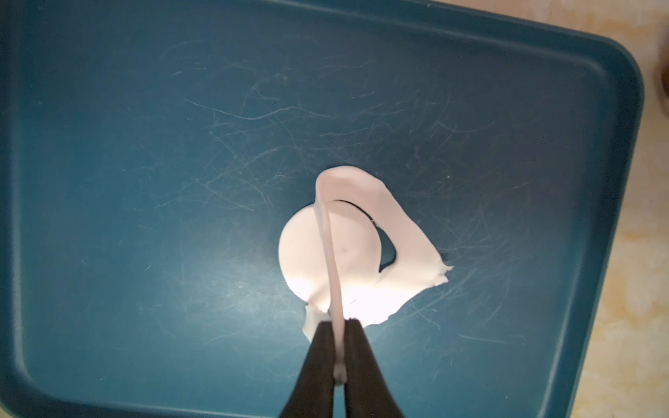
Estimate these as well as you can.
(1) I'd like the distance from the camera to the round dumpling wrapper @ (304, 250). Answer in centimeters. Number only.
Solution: 14.4
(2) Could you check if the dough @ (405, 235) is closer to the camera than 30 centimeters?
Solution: Yes.
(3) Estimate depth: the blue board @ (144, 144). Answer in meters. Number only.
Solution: 0.139
